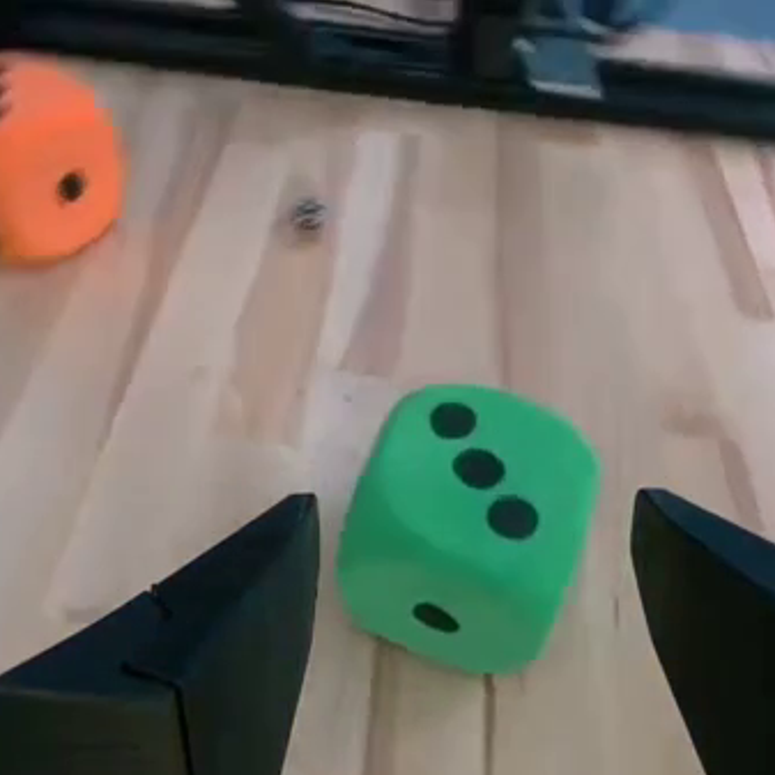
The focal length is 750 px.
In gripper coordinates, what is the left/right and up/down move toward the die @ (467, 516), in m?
right by 0.004 meters, down by 0.061 meters

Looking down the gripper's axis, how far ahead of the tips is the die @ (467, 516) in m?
0.120 meters

